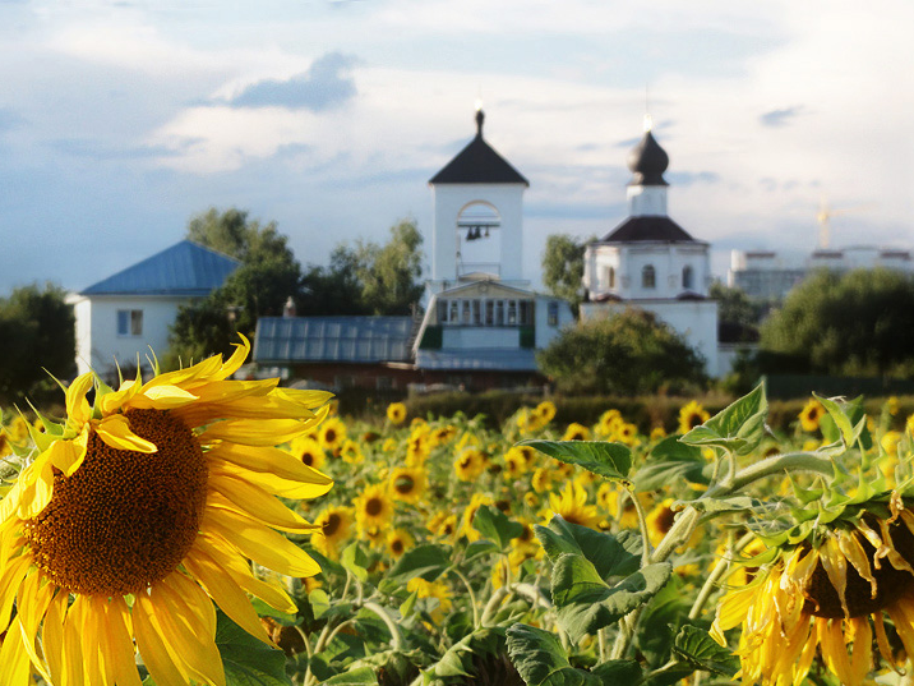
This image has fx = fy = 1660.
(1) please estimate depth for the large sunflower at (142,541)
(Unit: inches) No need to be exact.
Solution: 47 in.
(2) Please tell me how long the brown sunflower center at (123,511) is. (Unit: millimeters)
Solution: 145 mm.
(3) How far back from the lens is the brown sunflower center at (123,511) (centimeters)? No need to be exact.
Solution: 119 cm.
